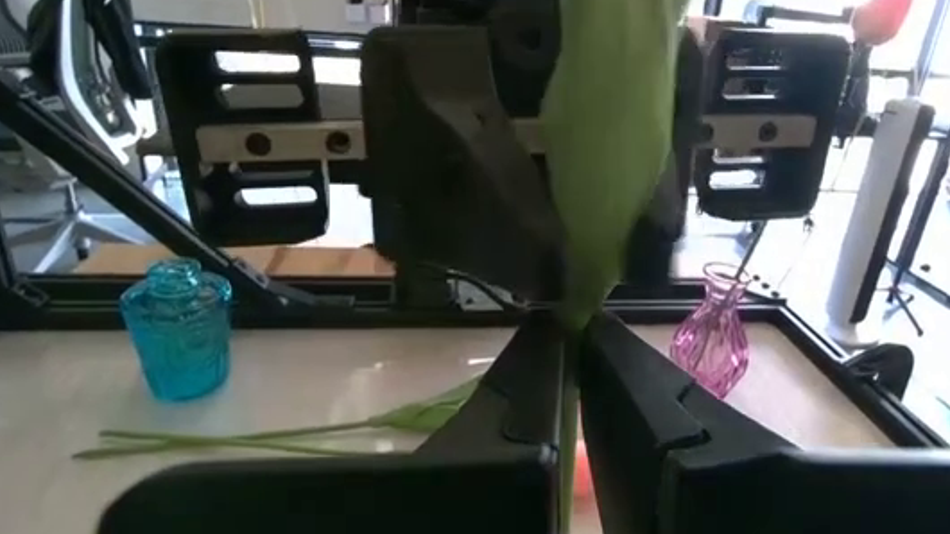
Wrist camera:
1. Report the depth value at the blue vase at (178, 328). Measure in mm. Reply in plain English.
In camera coordinates, the blue vase at (178, 328) has a depth of 402 mm.
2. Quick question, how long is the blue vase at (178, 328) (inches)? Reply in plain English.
The longest measurement of the blue vase at (178, 328) is around 4.0 in.
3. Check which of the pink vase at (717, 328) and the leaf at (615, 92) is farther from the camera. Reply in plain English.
Depth comparison of the pink vase at (717, 328) and the leaf at (615, 92): the farther is the pink vase.
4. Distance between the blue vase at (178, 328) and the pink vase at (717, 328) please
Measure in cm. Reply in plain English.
The segment joining the blue vase at (178, 328) and the pink vase at (717, 328) has a length of 39.8 cm.
